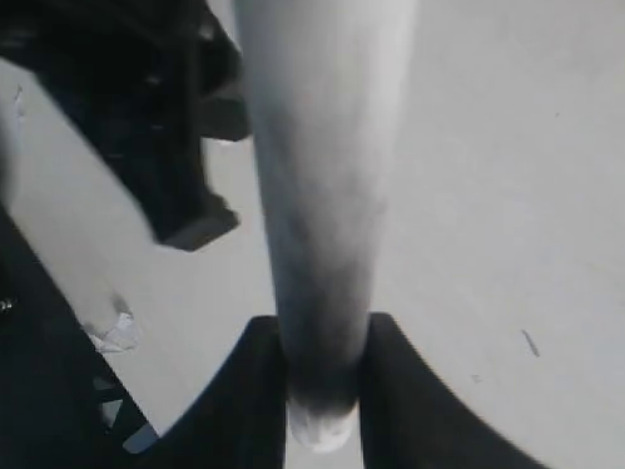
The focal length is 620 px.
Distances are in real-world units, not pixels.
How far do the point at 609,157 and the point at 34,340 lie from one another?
36.2 centimetres

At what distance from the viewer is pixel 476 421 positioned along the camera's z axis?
0.268 ft

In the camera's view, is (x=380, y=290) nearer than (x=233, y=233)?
Yes

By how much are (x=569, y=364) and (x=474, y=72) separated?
0.14 metres

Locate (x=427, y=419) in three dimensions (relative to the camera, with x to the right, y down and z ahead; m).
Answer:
(0.015, 0.024, 0.082)

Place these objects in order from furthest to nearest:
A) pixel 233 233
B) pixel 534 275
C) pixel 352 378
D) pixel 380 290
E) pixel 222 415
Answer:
1. pixel 233 233
2. pixel 380 290
3. pixel 534 275
4. pixel 352 378
5. pixel 222 415

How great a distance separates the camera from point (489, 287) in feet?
0.99

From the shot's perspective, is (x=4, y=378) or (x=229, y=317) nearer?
(x=229, y=317)

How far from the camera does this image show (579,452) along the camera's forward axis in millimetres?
293

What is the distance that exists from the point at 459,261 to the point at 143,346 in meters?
0.21

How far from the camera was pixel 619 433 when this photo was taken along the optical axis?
285 mm

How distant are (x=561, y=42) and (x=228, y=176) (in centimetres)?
19.1

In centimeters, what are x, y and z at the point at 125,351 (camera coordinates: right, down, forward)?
(-12.1, 7.6, 41.0)

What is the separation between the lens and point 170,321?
391 mm

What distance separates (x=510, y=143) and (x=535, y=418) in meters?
0.13

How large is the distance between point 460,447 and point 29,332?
0.40 metres

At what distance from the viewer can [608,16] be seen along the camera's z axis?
265mm

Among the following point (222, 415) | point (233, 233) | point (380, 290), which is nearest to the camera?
point (222, 415)

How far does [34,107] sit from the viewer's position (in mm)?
425

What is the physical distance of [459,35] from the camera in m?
0.29

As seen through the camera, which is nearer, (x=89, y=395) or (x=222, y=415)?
(x=222, y=415)

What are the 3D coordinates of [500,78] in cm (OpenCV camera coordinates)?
(8.9, -7.4, 28.8)

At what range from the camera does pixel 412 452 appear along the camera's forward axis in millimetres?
74
